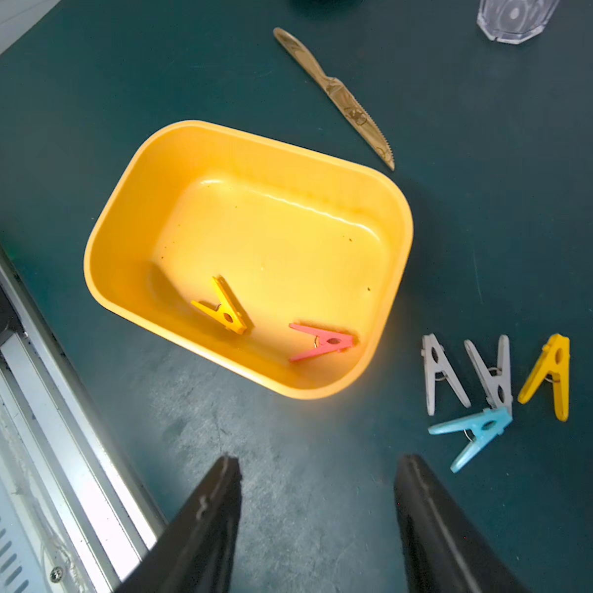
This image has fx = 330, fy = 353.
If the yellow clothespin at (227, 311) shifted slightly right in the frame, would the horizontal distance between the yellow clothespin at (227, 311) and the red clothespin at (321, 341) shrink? yes
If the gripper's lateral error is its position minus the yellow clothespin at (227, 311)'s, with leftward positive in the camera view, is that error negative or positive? negative
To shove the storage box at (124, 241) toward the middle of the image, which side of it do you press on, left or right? left
